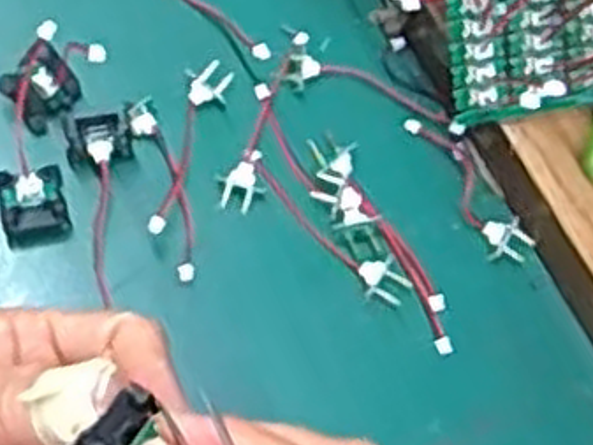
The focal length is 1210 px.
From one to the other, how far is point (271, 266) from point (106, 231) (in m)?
0.053

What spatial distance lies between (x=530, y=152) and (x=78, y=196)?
144 mm

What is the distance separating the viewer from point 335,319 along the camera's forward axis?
0.381 m

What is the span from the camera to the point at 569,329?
39.1 cm

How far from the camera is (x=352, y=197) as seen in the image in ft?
1.277

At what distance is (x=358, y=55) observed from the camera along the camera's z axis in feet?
1.351

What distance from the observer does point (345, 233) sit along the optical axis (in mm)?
387

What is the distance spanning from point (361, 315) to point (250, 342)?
0.117ft

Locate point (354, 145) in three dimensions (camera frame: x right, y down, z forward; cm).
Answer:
(1.9, -2.6, 39.8)

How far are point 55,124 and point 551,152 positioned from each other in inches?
6.23

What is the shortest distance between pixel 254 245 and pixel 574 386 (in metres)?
0.108

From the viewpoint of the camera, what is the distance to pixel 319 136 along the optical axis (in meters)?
0.397

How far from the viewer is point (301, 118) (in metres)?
0.399

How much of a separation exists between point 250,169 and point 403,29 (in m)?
0.075

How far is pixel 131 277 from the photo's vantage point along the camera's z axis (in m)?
0.377

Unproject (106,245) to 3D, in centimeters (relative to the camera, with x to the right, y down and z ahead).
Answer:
(-6.0, 0.7, 37.9)

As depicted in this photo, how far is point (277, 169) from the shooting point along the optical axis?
392 mm

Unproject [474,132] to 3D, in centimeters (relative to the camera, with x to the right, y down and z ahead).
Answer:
(5.9, -3.0, 40.3)
